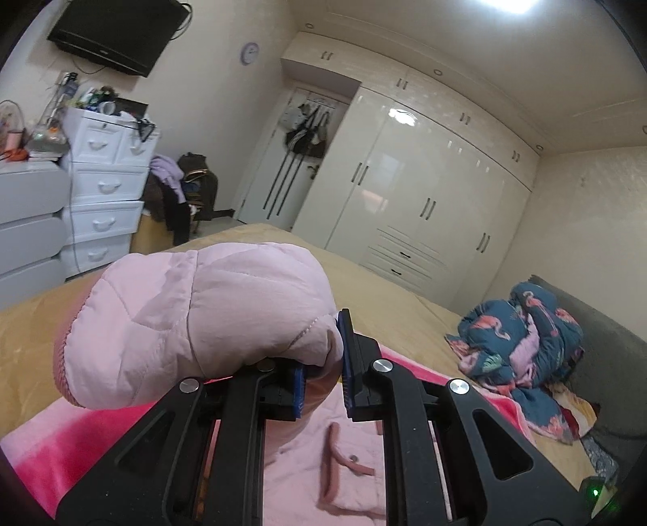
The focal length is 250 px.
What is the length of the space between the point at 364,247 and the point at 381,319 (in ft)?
5.38

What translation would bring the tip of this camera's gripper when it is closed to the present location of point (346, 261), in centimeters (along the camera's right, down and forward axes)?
(15.1, -0.6, 148.7)

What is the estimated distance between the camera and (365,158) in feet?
7.78

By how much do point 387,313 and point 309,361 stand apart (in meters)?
1.07

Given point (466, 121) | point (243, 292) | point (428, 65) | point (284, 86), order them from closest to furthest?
point (243, 292)
point (428, 65)
point (466, 121)
point (284, 86)

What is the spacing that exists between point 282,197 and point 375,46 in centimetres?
223.2

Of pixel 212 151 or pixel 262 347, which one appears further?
pixel 212 151

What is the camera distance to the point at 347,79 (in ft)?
7.30

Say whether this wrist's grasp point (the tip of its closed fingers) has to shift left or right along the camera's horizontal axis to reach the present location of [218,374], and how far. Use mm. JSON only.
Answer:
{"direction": "left", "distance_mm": 36}

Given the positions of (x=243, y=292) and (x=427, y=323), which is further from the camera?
(x=427, y=323)

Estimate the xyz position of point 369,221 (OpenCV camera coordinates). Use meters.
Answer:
(0.480, -0.370, 2.520)

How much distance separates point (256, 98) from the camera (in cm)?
232.7

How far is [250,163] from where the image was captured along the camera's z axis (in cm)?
307.6

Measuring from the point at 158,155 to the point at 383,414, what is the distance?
172.5 centimetres

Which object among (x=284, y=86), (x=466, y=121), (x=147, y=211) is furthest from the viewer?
(x=284, y=86)

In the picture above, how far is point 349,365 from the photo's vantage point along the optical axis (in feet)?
0.26

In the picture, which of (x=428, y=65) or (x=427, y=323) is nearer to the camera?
(x=427, y=323)

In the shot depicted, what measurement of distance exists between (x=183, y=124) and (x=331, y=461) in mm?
2156

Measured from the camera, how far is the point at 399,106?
2192 mm

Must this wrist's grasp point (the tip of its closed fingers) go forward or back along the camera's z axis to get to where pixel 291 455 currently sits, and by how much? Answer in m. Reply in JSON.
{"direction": "forward", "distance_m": 0.129}

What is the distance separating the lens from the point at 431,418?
6.1 centimetres

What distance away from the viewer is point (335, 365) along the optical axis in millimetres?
85

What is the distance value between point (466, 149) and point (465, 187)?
43.0 cm

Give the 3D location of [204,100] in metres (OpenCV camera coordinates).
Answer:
(-0.986, -1.299, 1.597)

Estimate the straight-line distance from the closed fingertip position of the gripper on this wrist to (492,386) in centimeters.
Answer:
100.8

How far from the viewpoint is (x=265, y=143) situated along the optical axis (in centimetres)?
298.7

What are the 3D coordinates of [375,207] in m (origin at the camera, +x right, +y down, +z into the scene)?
(0.539, -0.509, 2.480)
